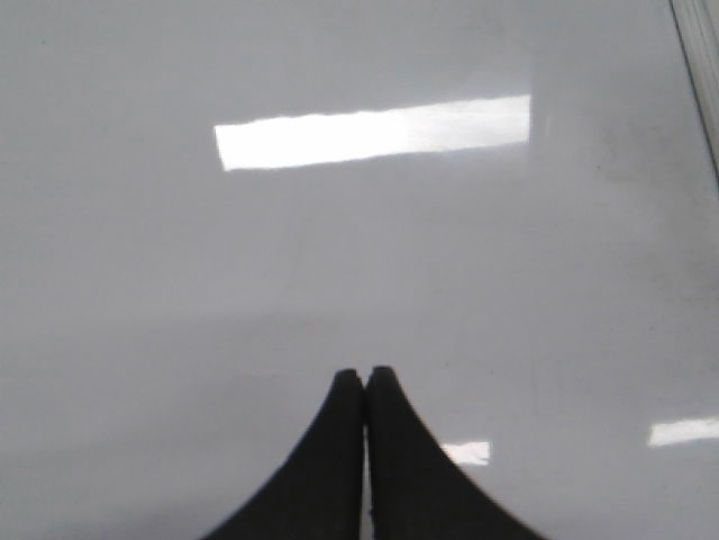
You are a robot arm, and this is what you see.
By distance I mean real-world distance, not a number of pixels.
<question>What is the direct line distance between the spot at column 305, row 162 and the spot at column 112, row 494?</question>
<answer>My estimate is 12.7 cm.</answer>
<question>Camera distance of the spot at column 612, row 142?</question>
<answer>The camera is 20.6 cm from the spot at column 612, row 142.</answer>
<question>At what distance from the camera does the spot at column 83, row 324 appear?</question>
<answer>It's 18.8 cm away.</answer>
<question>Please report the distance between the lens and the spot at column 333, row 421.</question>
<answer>The camera is 9.0 cm from the spot at column 333, row 421.</answer>
